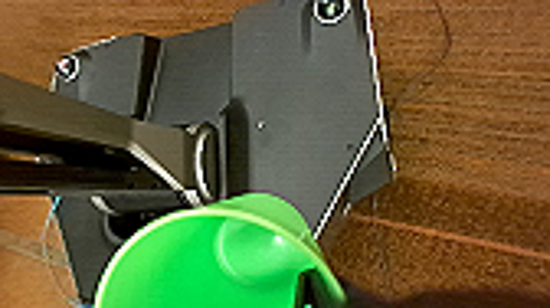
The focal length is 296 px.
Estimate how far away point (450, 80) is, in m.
0.66
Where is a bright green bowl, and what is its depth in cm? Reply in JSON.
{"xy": [217, 256], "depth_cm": 17.9}
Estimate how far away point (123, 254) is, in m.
0.13
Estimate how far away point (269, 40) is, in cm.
48.6
